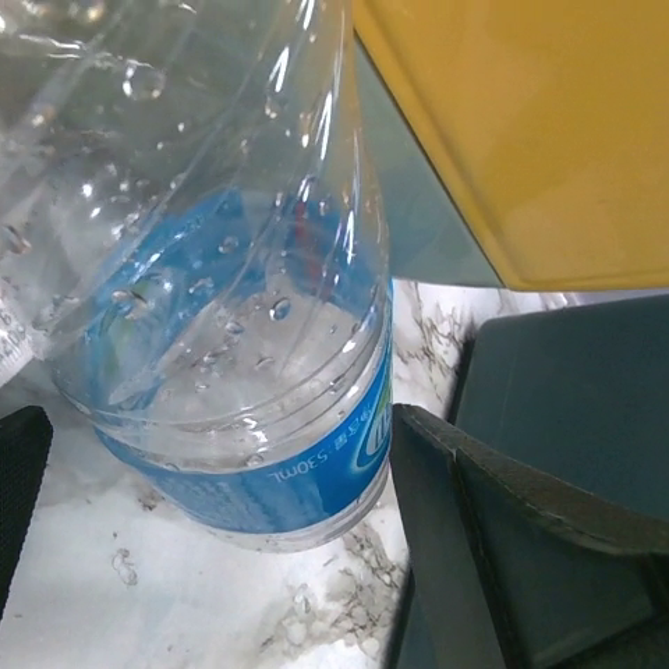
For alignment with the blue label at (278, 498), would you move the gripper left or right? Right.
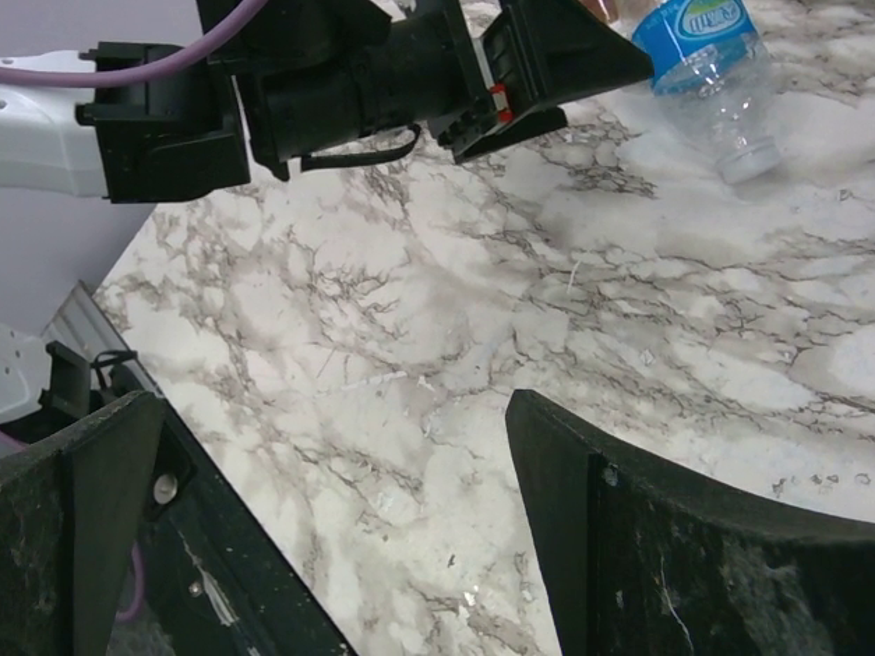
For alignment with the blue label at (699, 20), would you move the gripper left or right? Right.
